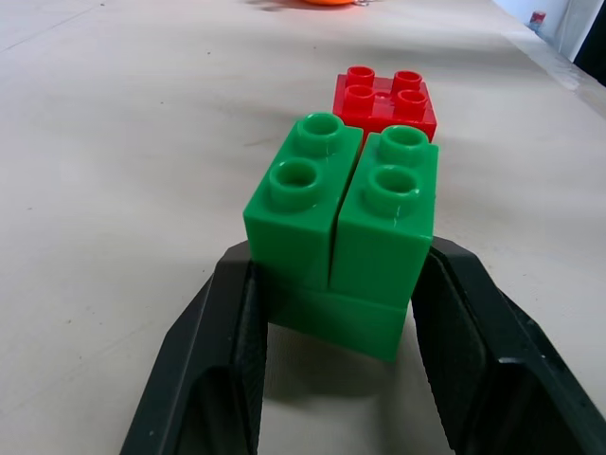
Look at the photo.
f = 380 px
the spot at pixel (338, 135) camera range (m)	0.083
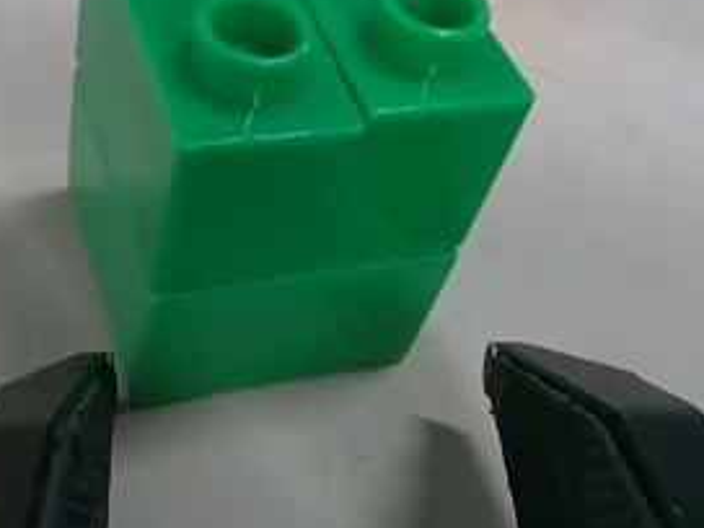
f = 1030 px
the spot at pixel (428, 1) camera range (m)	0.096
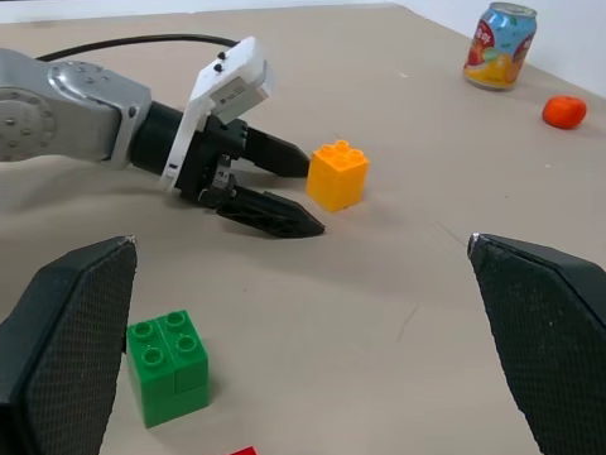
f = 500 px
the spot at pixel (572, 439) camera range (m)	0.076
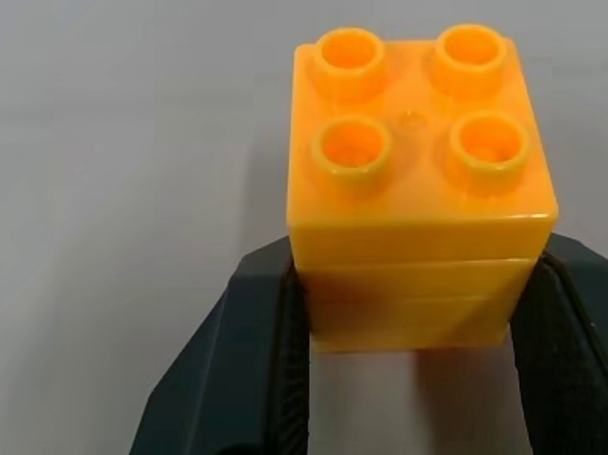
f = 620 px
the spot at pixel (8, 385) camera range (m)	0.109
